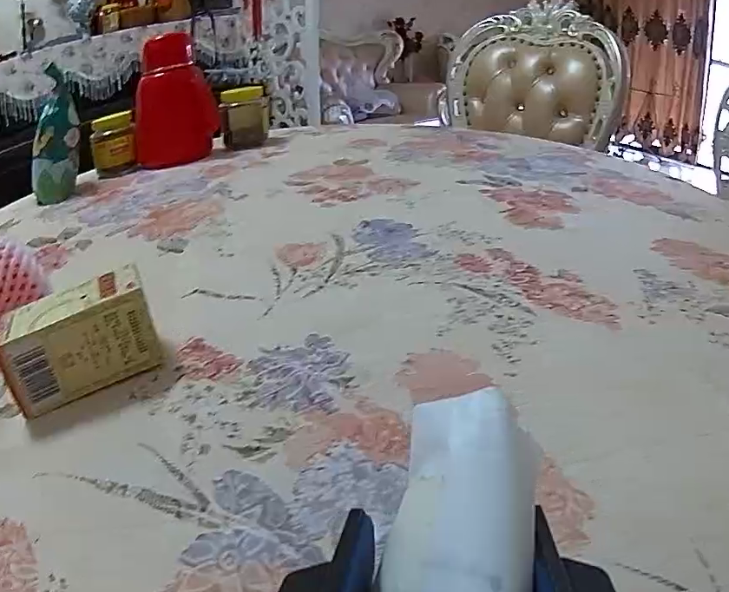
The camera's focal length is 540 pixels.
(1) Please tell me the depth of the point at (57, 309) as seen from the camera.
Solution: About 11.0 inches from the camera.
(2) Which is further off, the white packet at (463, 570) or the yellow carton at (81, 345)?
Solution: The yellow carton is further.
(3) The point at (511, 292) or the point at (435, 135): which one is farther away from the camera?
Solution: My answer is the point at (435, 135).
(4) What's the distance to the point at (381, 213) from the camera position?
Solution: It's roughly 21.1 inches from the lens.
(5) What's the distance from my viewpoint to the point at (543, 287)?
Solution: It's 14.5 inches away.
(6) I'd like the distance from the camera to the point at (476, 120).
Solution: 58.0 inches or so.
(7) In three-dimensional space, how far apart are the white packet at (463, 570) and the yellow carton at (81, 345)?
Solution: It's about 10.3 inches.
